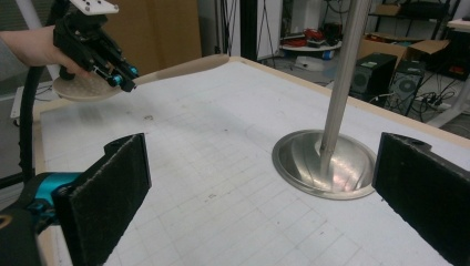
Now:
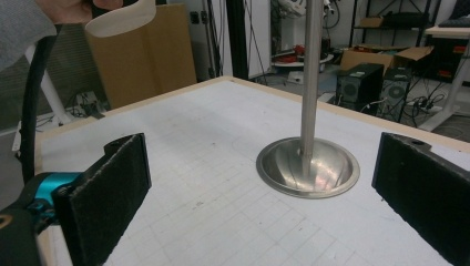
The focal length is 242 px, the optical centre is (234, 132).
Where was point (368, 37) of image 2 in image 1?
[382, 25]
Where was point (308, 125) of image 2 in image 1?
[334, 121]
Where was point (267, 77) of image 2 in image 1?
[275, 60]
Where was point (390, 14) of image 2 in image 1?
[408, 3]
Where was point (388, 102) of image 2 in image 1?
[397, 96]
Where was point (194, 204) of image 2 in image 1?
[206, 196]
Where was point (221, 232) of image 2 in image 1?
[235, 229]
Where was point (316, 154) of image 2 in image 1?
[338, 151]
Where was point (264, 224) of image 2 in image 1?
[282, 224]
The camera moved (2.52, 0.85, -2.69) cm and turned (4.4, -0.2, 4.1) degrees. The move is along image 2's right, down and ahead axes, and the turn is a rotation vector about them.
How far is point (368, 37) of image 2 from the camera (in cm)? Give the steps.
Same point in image 1: (382, 25)
Lens distortion: small
Without the rotation = (382, 25) rotated by (-4.4, 0.2, -4.1) degrees = (371, 36)
Disparity in x = 371 - 368 = 3 px, too small to triangulate
Depth by eye ≈ 299.5 cm
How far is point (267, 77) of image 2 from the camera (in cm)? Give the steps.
Same point in image 1: (275, 60)
Lens distortion: small
Without the rotation = (275, 60) rotated by (-4.4, 0.2, -4.1) degrees = (271, 77)
Disparity in x = 271 - 267 = 4 px, too small to triangulate
Depth by eye ≈ 294.8 cm
